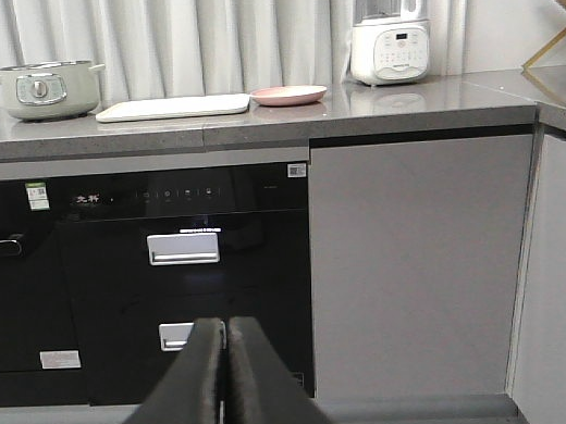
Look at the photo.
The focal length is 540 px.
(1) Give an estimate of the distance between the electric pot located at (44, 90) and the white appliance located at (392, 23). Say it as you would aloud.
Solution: three feet
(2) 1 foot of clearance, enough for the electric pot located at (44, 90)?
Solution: yep
